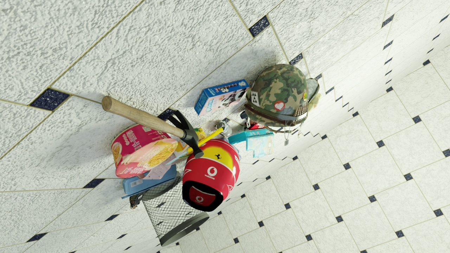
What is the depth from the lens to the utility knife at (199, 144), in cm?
105.0
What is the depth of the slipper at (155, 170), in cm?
108.8
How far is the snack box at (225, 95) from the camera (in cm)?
92.8
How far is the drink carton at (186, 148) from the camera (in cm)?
108.6
